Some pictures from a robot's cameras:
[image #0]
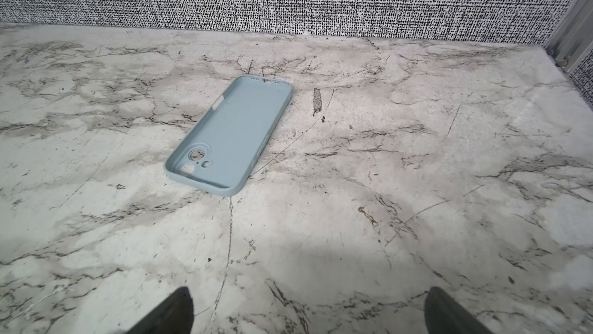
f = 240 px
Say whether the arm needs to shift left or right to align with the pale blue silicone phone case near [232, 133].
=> Left
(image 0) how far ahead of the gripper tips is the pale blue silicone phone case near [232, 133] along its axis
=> 17 centimeters
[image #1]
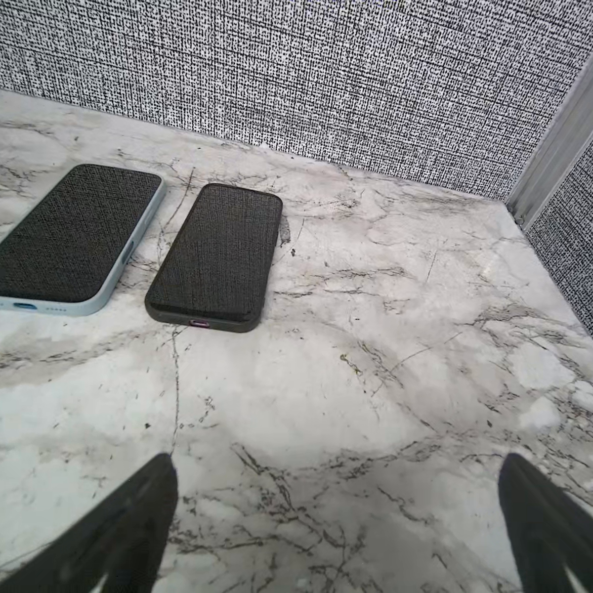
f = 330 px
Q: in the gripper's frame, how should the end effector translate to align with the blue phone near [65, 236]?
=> Left by 19 centimeters, up by 1 centimeter
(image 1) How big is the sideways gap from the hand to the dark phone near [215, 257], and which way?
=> Left by 9 centimeters
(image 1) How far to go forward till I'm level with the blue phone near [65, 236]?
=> 16 centimeters
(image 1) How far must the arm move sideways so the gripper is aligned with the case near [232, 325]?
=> Left by 7 centimeters
